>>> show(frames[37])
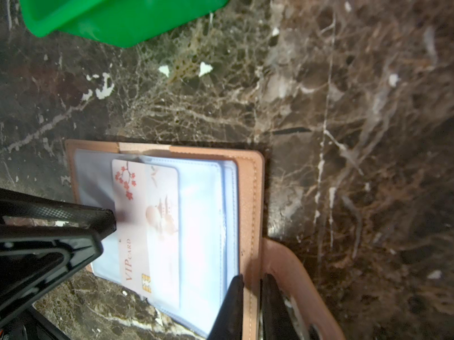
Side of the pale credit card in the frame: left.
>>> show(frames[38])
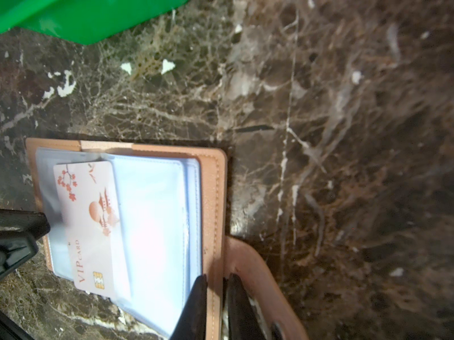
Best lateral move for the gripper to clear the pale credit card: right.
